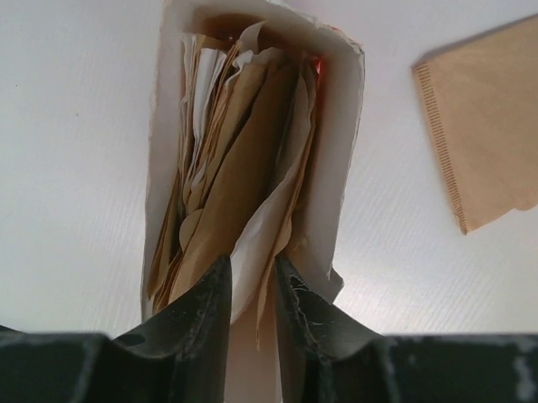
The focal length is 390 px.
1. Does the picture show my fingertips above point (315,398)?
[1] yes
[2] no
[1]
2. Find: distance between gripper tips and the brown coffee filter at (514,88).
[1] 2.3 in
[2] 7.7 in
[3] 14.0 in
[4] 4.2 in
[2]
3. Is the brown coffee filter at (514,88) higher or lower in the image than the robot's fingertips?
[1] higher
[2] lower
[1]
